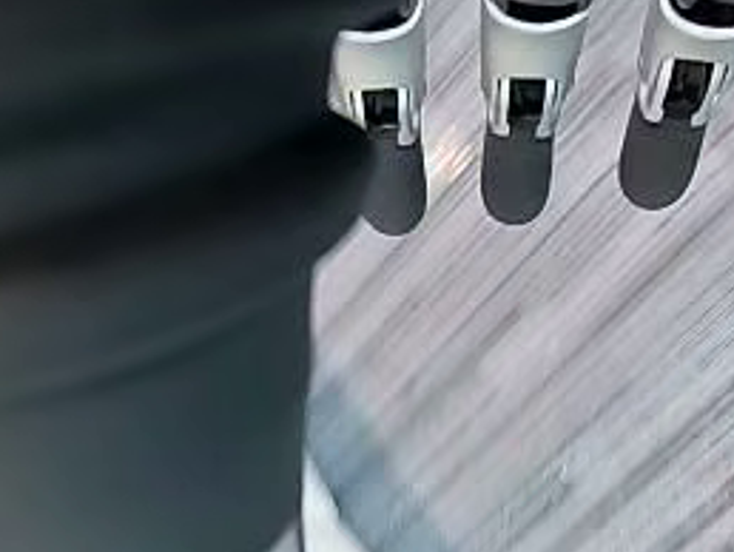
Operator: How much depth separates the point at column 291, row 61 from the point at column 348, row 322? Roughly is fine.
Robot: 733 millimeters
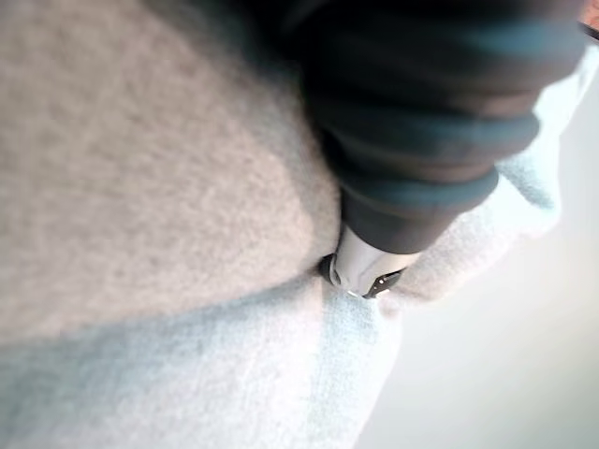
Operator: How much depth separates the point at column 280, row 189 from the point at column 351, row 367? Roughly is fine.
Robot: 30 millimeters
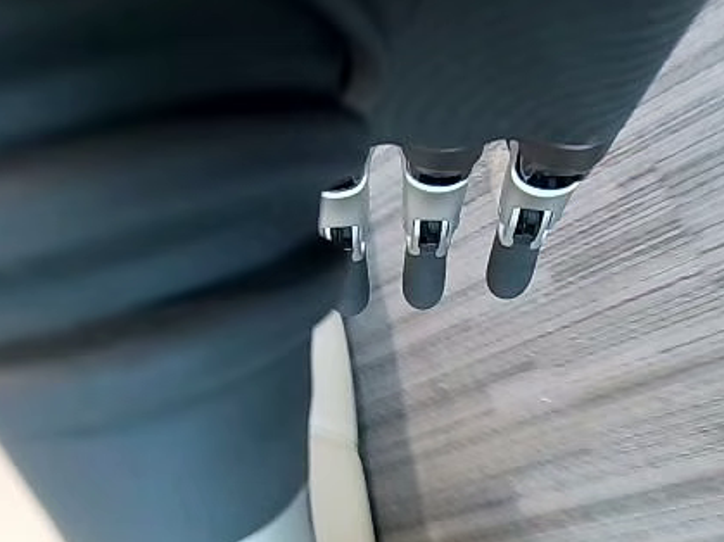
Operator: How much depth separates the point at column 628, row 523 from the point at column 543, row 366? Roughly is fine.
Robot: 109 millimeters
